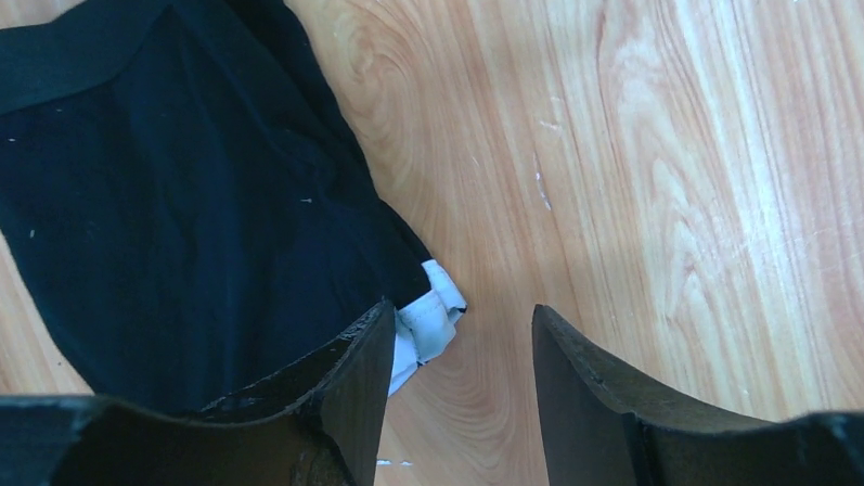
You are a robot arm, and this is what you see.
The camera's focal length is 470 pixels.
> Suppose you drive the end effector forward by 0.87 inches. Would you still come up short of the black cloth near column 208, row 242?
Yes
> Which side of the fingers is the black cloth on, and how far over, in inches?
4.2 to the left
